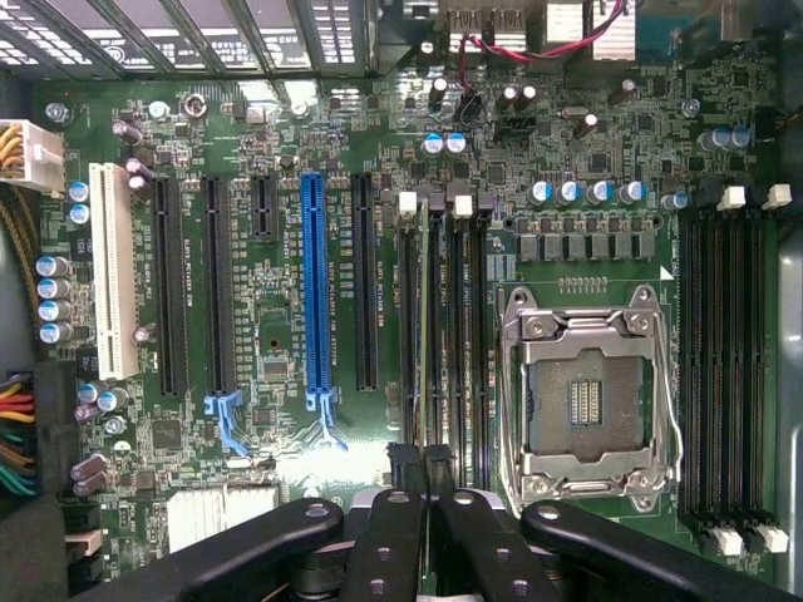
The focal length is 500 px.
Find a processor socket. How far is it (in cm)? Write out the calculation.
Position in the image: (586, 420)
Edges: (588, 308), (592, 495)
Apparent size = √((592 - 588)² + (495 - 308)²) = 187 px
Physical size ≈ 8.3 cm
Depth = focal length · physical size / apparent size = 500 · 8.3 / 187 = 22.2 cm
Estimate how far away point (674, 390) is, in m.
0.22
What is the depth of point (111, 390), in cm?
20.5
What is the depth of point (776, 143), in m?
0.22
